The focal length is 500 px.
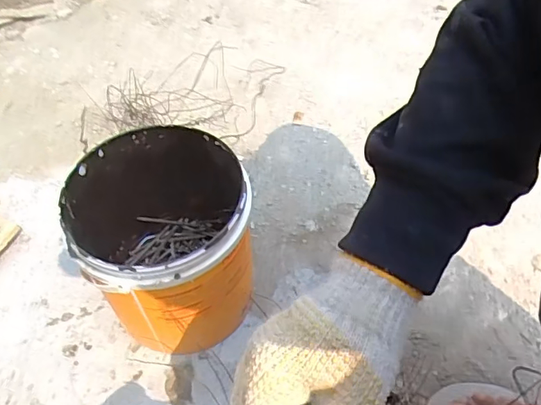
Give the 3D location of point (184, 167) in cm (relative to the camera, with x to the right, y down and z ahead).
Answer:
(-8.6, -3.5, 49.8)

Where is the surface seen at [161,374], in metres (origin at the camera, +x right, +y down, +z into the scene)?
(-0.104, 0.164, 0.473)

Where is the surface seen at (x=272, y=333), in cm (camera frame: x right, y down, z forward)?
(0.1, 7.1, 26.9)

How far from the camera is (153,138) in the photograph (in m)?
0.455

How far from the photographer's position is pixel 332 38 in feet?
2.575

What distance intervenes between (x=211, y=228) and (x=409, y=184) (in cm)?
31.2

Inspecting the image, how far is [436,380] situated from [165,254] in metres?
0.295

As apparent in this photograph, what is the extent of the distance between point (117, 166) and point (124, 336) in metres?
0.171

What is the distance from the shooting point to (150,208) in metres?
0.519

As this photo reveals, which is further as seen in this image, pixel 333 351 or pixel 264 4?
pixel 264 4

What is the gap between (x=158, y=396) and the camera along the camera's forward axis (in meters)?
0.463

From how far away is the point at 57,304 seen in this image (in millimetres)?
517

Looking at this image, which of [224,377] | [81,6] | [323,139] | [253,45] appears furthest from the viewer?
[81,6]

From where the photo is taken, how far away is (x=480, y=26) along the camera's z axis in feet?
0.862

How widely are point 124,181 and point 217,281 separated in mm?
148

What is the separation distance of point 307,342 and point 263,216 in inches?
13.00

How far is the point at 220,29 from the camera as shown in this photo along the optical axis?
0.799 meters

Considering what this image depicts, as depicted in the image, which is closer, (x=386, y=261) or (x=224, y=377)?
(x=386, y=261)

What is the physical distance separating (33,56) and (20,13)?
6.70 inches

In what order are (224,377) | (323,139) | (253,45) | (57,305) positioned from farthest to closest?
1. (253,45)
2. (323,139)
3. (57,305)
4. (224,377)

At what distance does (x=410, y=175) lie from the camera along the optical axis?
0.889ft

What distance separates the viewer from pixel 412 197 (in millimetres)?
270
